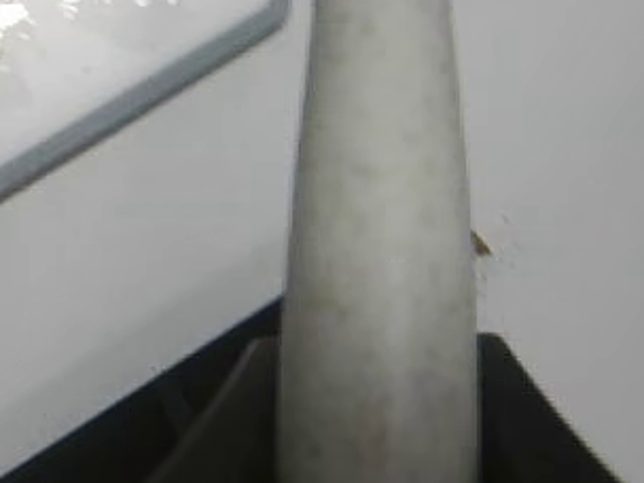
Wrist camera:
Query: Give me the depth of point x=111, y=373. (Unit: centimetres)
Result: approx. 39 cm
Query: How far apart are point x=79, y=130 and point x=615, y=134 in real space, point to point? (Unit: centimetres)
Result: approx. 21 cm
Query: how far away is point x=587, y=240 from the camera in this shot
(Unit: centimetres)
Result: approx. 42 cm
